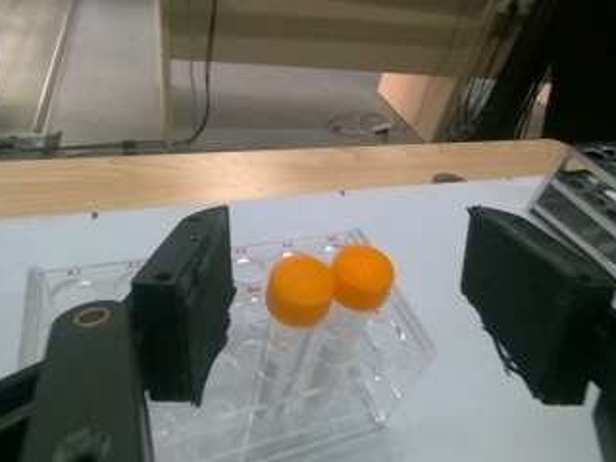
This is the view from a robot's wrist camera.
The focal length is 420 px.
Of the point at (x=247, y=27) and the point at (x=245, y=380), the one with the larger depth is the point at (x=247, y=27).
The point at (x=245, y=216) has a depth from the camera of 0.33 meters.
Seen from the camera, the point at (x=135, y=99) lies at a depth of 1.78 meters.
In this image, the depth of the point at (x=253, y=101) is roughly 1.95 meters.
